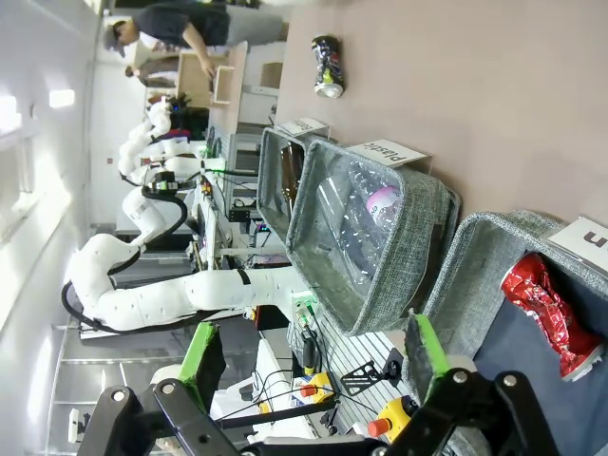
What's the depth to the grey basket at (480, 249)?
33.0 centimeters.
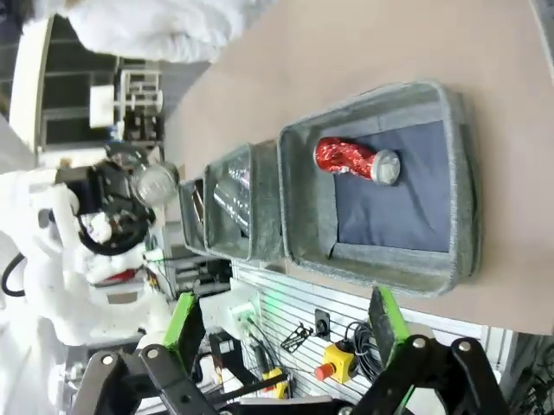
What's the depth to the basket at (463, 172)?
27.5 centimeters.
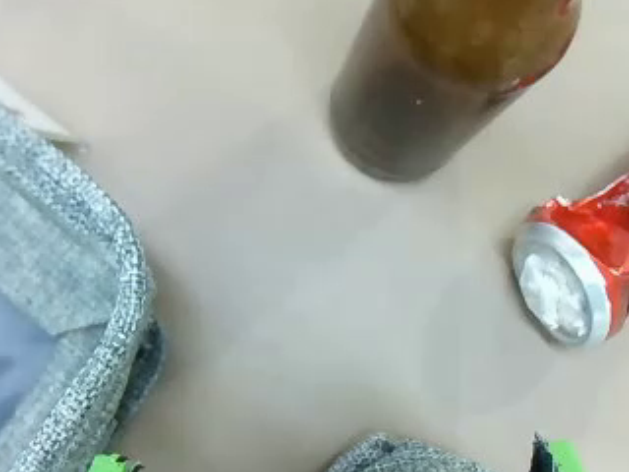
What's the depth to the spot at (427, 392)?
26.7 centimeters.
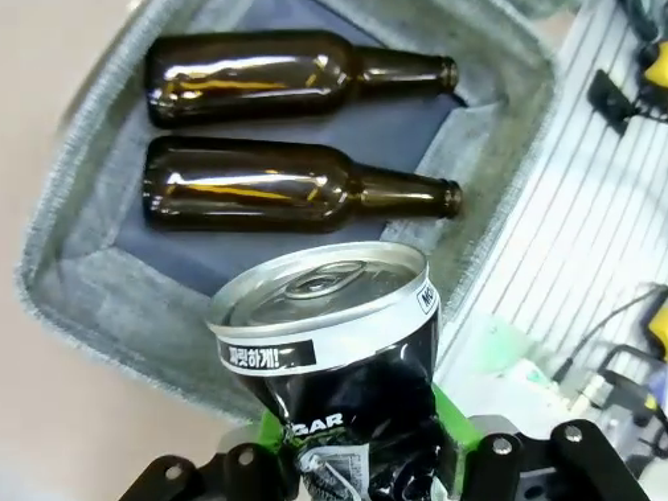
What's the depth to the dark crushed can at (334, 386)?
10.6 centimeters.
